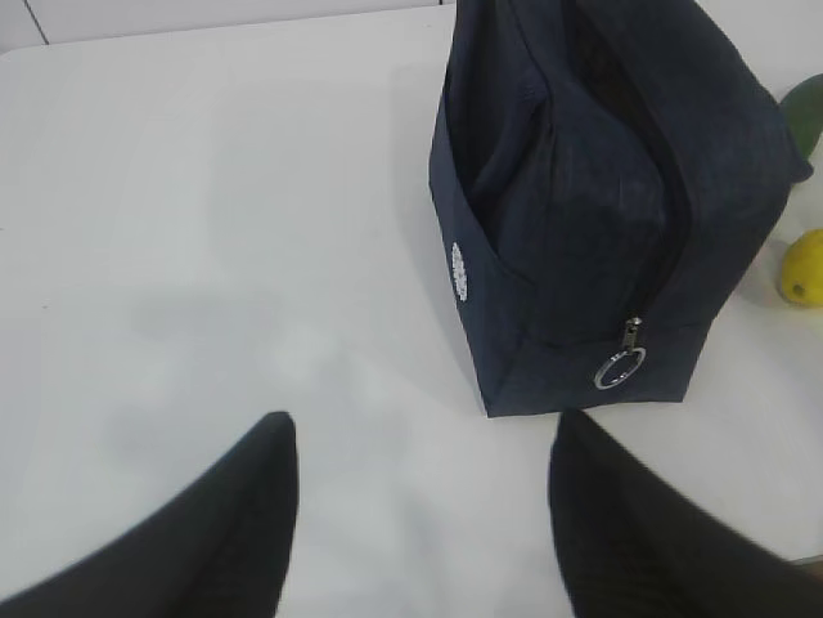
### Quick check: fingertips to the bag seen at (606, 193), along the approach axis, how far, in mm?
about 143 millimeters

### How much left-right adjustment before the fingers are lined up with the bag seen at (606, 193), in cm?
right by 7.3 centimeters

